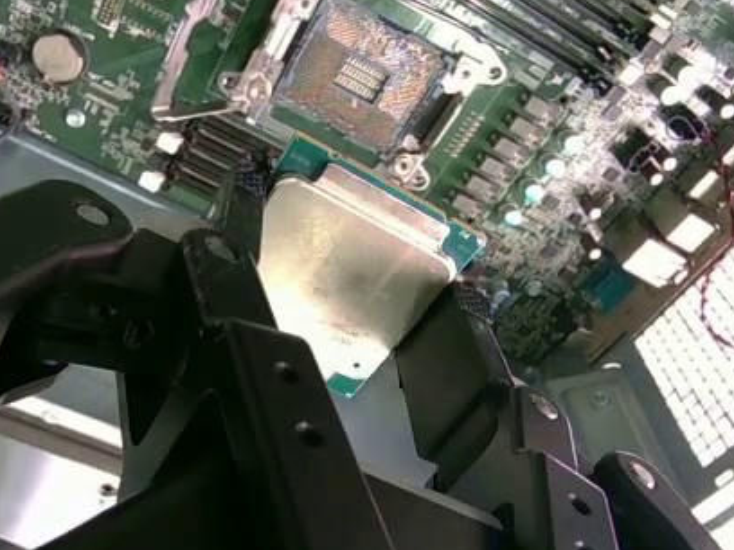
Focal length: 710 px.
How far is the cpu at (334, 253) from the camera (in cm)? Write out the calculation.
Real span ≈ 4.1 cm
Edges: (268, 196), (415, 323)
Span in pixels = √((415 - 268)² + (323 - 196)²) = 194 px
Distance = focal length × real span / span in pixels = 710 × 4.1 / 194 = 15.0 cm
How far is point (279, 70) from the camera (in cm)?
28.9
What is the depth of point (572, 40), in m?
0.28
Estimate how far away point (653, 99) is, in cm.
29.5
